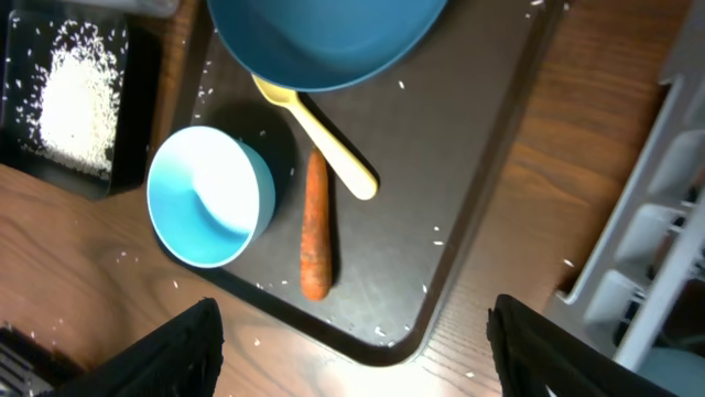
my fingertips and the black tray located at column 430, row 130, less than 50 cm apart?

Yes.

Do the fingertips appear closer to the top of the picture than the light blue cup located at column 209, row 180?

No.

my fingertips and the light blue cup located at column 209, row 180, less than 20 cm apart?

No.

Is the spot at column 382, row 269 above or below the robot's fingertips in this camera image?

Above.

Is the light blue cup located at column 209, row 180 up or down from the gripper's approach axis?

Down.

